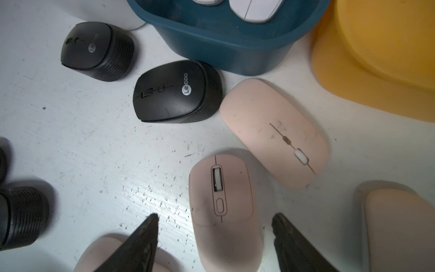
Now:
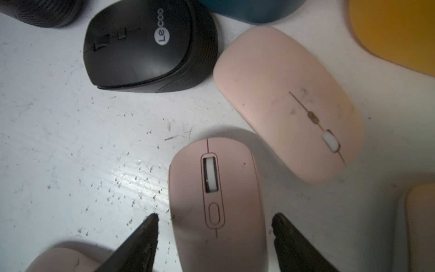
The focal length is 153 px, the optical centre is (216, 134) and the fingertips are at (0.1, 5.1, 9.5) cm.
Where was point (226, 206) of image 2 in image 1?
[228, 200]
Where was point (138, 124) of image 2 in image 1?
[166, 145]
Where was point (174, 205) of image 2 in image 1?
[192, 200]
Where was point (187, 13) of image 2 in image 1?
[202, 75]
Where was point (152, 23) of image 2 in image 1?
[180, 82]
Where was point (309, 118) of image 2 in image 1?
[284, 141]
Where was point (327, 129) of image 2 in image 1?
[297, 148]
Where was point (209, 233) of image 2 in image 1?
[216, 218]
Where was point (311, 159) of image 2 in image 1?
[288, 169]
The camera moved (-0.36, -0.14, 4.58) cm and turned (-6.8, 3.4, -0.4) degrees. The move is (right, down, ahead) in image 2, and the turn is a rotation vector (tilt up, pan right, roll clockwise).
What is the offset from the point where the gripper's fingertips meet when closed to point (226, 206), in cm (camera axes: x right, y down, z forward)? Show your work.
Match in image 1: (228, 200)
Lens distortion: small
Corrected for the turn = (228, 200) rotated by (6.8, -3.4, 0.4) degrees = (218, 179)
Parallax in y = 179 - 206 = -27 px
Pixels from centre = 179 - 134 = 45 px
Depth = (focal length * move down - pixels from centre * move ahead) / parallax = (153 * (-0.14) - 45 * 4.58) / (-27) = (-21.42 - 206.1) / (-27) = -227.52 / (-27) = 8.4 cm
Right of the camera ≈ 0.5 cm
Down from the camera ≈ 3.7 cm
From the fingertips = (right, down, depth) - fingertips = (0.5, 3.7, 8.4) - (0.1, 5.1, 9.5) = (0.4, -1.4, -1.1) cm
Between the fingers? maybe
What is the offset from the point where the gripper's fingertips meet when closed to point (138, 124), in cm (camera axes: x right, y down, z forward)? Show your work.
Match in image 1: (166, 145)
Lens distortion: small
Corrected for the turn = (166, 145) rotated by (6.8, -3.4, 0.4) degrees = (156, 126)
Parallax in x = 156 - 138 = 18 px
Pixels from centre = 156 - 216 = -60 px
Depth = (focal length * move right - pixels from centre * move ahead) / parallax = (153 * (-0.36) - (-60) * 4.58) / 18 = (-55.08 - (-274.8)) / 18 = 219.72 / 18 = 12.2 cm
Right of the camera = (x - centre x) * depth / focal length = (138 - 216) * 12.2 / 153 = -6.2 cm
Down from the camera = (y - centre y) * depth / focal length = (124 - 134) * 12.2 / 153 = -0.8 cm
From the fingertips = (right, down, depth) - fingertips = (-6.2, -0.8, 12.2) - (0.1, 5.1, 9.5) = (-6.3, -5.9, 2.7) cm
Between the fingers? no
